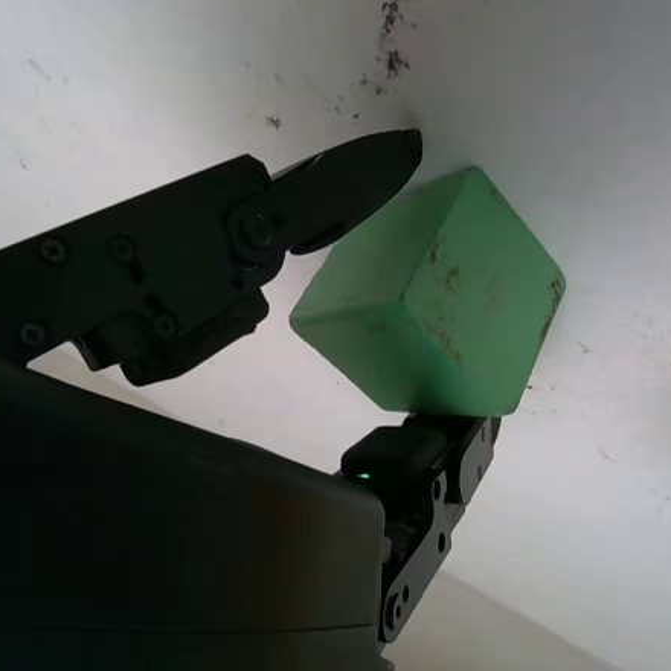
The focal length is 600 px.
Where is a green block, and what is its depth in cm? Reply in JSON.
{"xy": [432, 304], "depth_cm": 13.9}
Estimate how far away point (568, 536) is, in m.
0.38
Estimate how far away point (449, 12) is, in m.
0.12
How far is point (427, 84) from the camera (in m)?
0.14
